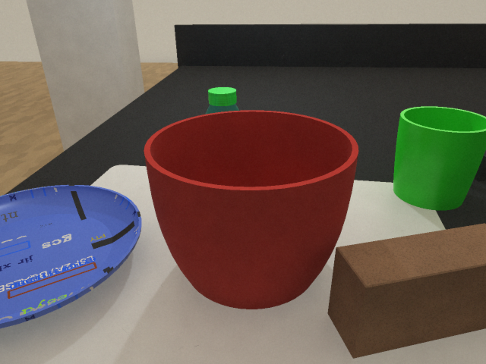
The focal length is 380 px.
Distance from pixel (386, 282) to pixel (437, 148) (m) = 0.208
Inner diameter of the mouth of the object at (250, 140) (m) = 0.149
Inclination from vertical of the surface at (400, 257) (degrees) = 90
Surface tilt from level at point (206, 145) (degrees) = 88
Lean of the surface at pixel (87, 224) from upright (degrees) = 90
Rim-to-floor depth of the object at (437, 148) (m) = 0.088
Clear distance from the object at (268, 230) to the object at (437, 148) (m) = 0.116
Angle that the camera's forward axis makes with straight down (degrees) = 63
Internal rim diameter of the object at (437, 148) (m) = 0.082
